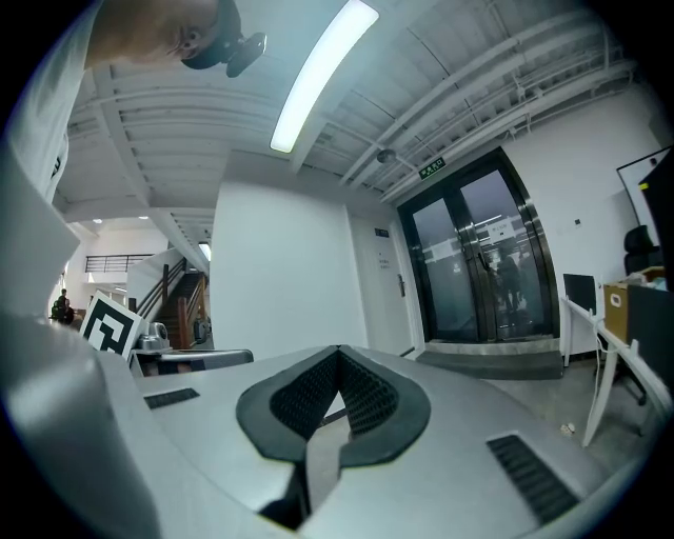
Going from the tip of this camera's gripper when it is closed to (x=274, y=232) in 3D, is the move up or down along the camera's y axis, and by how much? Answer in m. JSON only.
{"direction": "up", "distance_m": 0.383}

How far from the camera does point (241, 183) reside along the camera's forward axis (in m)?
1.280

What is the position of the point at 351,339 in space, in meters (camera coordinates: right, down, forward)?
(0.129, 0.726, 1.537)

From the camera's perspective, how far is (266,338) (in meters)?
1.146

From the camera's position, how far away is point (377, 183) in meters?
2.137

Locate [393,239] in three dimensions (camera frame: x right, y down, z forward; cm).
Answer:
(84.3, -44.5, 235.3)

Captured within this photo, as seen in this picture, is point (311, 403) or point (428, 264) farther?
point (428, 264)

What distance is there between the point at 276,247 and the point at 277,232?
15.6 centimetres

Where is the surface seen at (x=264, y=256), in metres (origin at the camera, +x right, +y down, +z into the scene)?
(-0.627, -0.102, 1.279)

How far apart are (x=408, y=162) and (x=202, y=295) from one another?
5.530m

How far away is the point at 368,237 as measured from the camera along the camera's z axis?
2054mm

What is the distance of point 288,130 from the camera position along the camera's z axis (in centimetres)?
91.4

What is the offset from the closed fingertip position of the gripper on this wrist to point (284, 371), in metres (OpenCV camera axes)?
(-0.020, -0.001, -0.036)

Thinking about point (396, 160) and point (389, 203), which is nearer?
point (396, 160)

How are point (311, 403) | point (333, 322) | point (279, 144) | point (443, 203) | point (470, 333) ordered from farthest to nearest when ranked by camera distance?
point (443, 203) > point (470, 333) > point (333, 322) > point (279, 144) > point (311, 403)

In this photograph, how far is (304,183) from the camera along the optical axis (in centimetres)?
167.1

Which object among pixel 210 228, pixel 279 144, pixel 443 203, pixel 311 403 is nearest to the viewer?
pixel 311 403

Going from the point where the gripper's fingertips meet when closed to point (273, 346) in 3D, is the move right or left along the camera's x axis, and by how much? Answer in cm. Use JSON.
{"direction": "left", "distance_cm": 51.8}

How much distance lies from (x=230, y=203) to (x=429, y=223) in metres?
2.602

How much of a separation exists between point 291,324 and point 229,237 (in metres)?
0.898

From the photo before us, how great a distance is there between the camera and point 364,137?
1244 millimetres

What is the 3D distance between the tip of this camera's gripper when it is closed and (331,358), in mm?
13

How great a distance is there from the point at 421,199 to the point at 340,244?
5.278 ft

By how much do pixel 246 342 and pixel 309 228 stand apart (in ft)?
3.841

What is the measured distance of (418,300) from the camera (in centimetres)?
231.4

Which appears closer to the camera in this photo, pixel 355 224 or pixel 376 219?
pixel 355 224

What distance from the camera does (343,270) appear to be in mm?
1687
